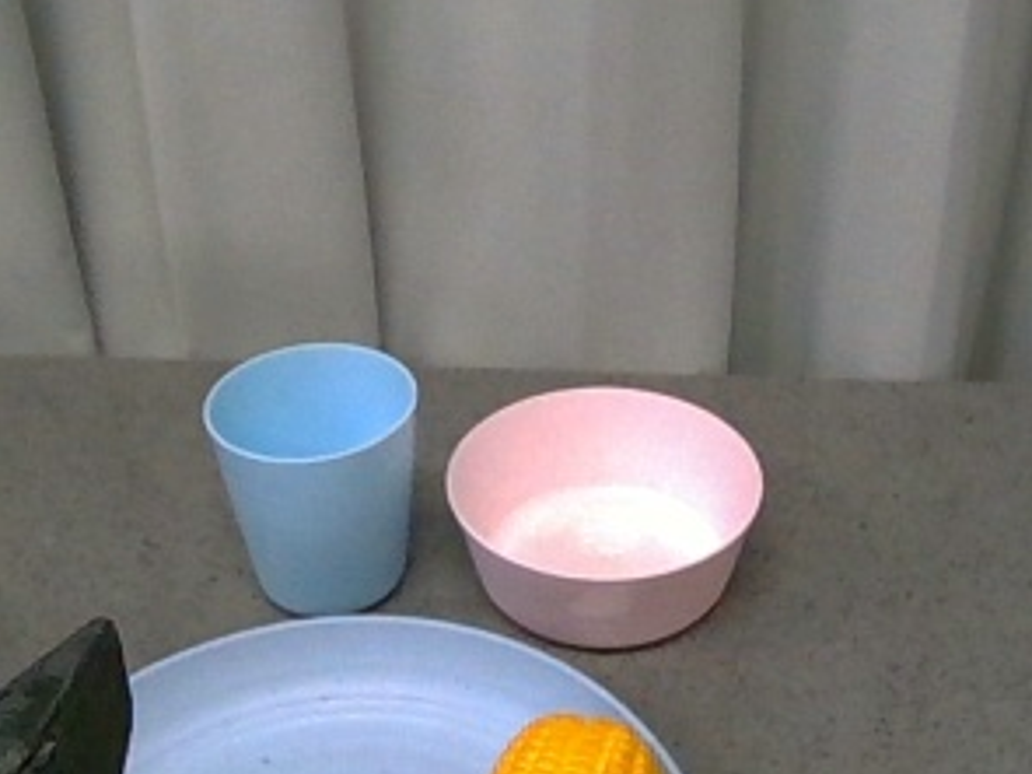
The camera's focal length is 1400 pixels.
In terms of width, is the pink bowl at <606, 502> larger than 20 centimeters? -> no
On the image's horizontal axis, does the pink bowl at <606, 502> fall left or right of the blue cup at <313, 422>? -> right
